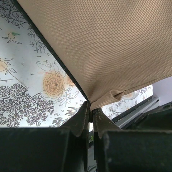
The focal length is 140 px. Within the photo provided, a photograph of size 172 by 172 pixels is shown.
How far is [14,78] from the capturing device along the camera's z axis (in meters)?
0.183

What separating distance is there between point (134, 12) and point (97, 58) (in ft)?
0.145

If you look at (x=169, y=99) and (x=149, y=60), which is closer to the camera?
(x=149, y=60)

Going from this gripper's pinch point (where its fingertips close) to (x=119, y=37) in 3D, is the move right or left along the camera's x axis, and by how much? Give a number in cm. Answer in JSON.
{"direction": "right", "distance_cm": 2.1}

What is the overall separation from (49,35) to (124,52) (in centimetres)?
6.4

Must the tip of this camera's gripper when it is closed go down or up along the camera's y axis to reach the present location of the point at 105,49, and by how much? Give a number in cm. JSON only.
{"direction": "up", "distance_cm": 5.1}

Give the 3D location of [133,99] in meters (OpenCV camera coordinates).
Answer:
(0.152, 0.043, 0.443)

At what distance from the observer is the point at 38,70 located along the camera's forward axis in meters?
0.208

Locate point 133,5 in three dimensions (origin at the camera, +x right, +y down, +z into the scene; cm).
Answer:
(3.3, -5.6, 9.6)

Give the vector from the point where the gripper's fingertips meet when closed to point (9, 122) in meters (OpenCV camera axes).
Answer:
(-0.101, 0.025, 0.028)

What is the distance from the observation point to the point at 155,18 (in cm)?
9.4

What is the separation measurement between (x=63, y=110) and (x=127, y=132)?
0.687ft

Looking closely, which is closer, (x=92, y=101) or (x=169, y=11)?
(x=169, y=11)

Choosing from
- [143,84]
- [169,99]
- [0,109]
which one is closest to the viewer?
[143,84]

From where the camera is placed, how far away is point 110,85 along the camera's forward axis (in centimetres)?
12.5

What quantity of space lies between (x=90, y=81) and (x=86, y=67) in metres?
0.015

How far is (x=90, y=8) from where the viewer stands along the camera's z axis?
10.3 centimetres

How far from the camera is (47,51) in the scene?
220mm

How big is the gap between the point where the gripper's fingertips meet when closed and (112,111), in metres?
0.216

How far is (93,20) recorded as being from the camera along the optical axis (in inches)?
4.19

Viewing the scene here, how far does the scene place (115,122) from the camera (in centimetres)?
9.0

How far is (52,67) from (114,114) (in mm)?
210

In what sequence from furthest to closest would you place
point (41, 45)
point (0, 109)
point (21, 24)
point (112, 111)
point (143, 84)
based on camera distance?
point (112, 111), point (41, 45), point (21, 24), point (0, 109), point (143, 84)

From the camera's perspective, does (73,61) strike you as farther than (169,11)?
Yes

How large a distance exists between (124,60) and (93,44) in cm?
2.9

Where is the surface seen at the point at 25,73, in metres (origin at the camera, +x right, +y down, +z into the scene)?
(-0.083, -0.016, 0.194)

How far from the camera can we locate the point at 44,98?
0.702ft
